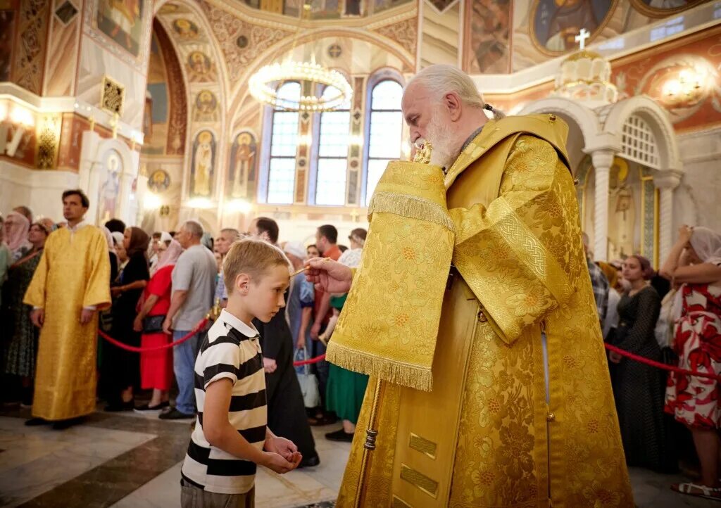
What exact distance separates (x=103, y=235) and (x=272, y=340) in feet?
6.37

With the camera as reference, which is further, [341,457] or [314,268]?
[341,457]

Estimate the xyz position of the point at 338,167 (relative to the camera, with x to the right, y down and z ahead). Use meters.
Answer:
(-0.76, -2.99, 17.30)

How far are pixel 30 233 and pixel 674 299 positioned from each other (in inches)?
224

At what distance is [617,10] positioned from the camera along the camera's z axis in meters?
10.8

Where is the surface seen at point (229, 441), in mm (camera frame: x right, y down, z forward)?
(-381, 547, 1464)

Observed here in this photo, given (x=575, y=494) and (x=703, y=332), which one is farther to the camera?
(x=703, y=332)

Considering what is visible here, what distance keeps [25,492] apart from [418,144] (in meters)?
2.83

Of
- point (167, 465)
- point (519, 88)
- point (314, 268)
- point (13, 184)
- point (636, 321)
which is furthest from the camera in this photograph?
point (519, 88)

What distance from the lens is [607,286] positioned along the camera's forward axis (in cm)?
429

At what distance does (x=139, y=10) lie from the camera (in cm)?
1255

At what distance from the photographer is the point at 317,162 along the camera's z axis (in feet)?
57.3

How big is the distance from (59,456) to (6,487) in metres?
0.54

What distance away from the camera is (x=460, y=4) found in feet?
45.9

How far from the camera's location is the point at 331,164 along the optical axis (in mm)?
17391

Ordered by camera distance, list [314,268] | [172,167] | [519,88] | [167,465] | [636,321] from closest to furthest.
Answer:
[314,268]
[167,465]
[636,321]
[519,88]
[172,167]

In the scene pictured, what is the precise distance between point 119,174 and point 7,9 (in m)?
3.89

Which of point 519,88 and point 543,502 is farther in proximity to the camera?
point 519,88

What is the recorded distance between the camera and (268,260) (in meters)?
1.66

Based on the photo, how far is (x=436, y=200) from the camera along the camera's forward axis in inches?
57.7

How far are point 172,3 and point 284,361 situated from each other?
1530 cm

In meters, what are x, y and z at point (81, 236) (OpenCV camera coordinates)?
(-2.26, -0.14, 4.07)

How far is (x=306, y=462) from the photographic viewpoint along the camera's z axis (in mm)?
3422
